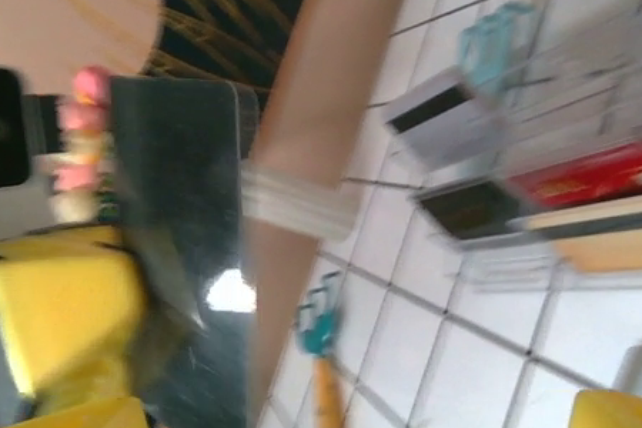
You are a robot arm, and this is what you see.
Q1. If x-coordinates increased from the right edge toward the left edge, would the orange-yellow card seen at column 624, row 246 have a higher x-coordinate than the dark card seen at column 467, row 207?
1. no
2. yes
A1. 1

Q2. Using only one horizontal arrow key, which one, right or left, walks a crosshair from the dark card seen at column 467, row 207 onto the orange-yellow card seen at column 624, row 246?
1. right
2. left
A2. 1

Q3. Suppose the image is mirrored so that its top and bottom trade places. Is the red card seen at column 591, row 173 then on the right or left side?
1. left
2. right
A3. 2

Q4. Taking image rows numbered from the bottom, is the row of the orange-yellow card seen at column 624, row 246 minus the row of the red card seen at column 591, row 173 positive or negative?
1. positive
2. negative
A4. 2

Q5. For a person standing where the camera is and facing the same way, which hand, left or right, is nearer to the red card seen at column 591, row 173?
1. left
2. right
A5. 2

